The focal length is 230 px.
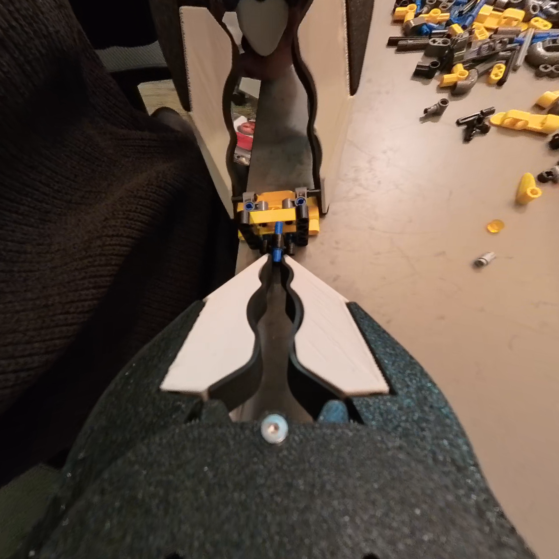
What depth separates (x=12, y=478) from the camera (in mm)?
146

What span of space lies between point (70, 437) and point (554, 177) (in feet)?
1.188

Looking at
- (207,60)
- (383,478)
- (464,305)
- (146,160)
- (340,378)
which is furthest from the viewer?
(146,160)

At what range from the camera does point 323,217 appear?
0.541 ft

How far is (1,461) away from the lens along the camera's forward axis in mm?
133

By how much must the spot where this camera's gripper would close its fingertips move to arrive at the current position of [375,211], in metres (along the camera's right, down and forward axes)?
(0.066, -0.033, 0.009)

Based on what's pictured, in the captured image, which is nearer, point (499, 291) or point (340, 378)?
point (340, 378)

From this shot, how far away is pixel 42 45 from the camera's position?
0.419ft

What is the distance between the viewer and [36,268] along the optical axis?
0.115 meters

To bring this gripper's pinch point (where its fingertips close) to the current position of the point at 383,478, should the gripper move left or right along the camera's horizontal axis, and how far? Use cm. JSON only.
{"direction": "right", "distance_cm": 2.0}

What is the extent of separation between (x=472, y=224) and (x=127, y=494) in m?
0.203

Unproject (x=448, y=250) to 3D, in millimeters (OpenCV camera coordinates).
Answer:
(108, -19, 150)

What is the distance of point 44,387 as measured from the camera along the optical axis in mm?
129

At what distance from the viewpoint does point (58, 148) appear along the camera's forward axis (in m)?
0.136

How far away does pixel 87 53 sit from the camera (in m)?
0.167

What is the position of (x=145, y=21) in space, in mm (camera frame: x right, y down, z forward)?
(-137, -263, 239)

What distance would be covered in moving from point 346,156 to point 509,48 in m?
0.142

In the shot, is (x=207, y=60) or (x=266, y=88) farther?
(x=266, y=88)

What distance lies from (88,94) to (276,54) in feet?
0.435

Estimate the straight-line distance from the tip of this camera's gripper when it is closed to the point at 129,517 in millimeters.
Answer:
128

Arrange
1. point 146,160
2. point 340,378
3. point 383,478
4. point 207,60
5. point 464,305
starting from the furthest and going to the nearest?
point 146,160
point 464,305
point 207,60
point 340,378
point 383,478

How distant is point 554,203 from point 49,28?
1.052ft

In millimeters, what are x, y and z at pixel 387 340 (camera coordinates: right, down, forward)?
(36, 20, 79)

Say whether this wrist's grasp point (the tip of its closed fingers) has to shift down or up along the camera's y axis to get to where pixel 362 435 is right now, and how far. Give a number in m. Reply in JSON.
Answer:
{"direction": "down", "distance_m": 0.048}

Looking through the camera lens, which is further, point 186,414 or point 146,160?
point 146,160

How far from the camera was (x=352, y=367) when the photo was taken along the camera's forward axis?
0.070 m

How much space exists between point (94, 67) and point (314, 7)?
0.540ft
